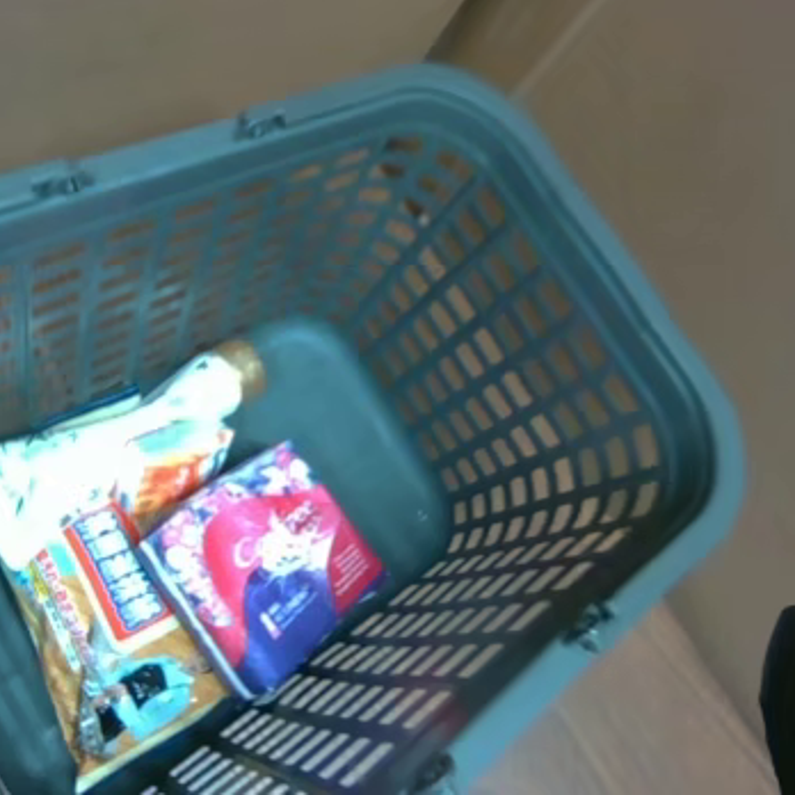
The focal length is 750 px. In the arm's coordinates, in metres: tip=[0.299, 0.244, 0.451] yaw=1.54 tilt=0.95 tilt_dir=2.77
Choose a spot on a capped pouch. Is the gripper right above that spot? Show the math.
Capped pouch: at (122, 439)
Going straight down, the gripper lands at: (68, 698)
Offset right in the image ≈ 0.007 m
Offset up in the image ≈ 0.152 m
Image right, in the arm's axes = (cos(yaw), sin(yaw)) = (cos(1.54), sin(1.54)) = (0.031, 1.000)
Image up, in the arm's axes = (-sin(yaw), cos(yaw)) = (-1.000, 0.031)
Move = offset right × image right + offset up × image up = 0.007 × (0.031, 1.000) + 0.152 × (-1.000, 0.031) = (-0.152, 0.012) m
Target = tip + move = (0.299, 0.244) + (-0.152, 0.012) = (0.147, 0.256) m
Distance to move = √((-0.152)² + 0.012²) = 0.152 m
Lined up (within 0.02 m)? 0.152 ≥ 0.02, so no
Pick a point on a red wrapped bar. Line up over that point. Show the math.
Red wrapped bar: at (97, 601)
Going straight down, the gripper lands at: (68, 698)
Offset right in the image ≈ 0.008 m
Offset up in the image ≈ 0.055 m
Image right, in the arm's axes = (cos(yaw), sin(yaw)) = (cos(1.54), sin(1.54)) = (0.031, 1.000)
Image up, in the arm's axes = (-sin(yaw), cos(yaw)) = (-1.000, 0.031)
Move = offset right × image right + offset up × image up = 0.008 × (0.031, 1.000) + 0.055 × (-1.000, 0.031) = (-0.055, 0.010) m
Target = tip + move = (0.299, 0.244) + (-0.055, 0.010) = (0.244, 0.254) m
Distance to move = √((-0.055)² + 0.010²) = 0.056 m
Lined up before moving (within 0.02 m)? 0.056 ≥ 0.02, so no
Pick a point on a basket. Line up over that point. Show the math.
Basket: at (611, 407)
Going straight down, the gripper lands at: (68, 698)
Offset right in the image ≈ 0.266 m
Offset up in the image ≈ 0.162 m
Image right, in the arm's axes = (cos(yaw), sin(yaw)) = (cos(1.54), sin(1.54)) = (0.031, 1.000)
Image up, in the arm's axes = (-sin(yaw), cos(yaw)) = (-1.000, 0.031)
Move = offset right × image right + offset up × image up = 0.266 × (0.031, 1.000) + 0.162 × (-1.000, 0.031) = (-0.154, 0.271) m
Target = tip + move = (0.299, 0.244) + (-0.154, 0.271) = (0.145, 0.515) m
Distance to move = √((-0.154)² + 0.271²) = 0.312 m
Lined up before moving (within 0.02 m)? 0.312 ≥ 0.02, so no
